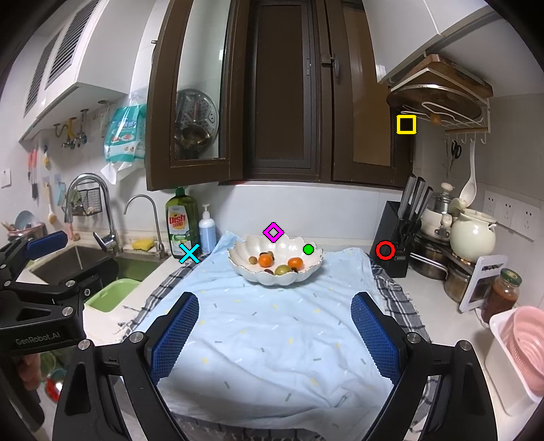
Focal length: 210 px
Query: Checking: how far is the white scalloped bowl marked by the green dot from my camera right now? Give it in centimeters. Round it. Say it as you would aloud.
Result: sixty-nine centimetres
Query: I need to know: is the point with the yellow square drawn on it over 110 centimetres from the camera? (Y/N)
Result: N
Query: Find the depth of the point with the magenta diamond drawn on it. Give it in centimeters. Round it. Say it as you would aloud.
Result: seventy-eight centimetres
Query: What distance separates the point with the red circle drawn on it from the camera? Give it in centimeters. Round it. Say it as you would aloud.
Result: sixty-one centimetres
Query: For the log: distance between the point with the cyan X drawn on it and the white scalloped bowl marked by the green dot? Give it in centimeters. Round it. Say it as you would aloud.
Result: forty-one centimetres
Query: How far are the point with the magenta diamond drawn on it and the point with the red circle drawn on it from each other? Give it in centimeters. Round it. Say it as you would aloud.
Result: forty centimetres
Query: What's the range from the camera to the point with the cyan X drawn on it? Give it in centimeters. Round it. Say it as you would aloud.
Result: seventy centimetres
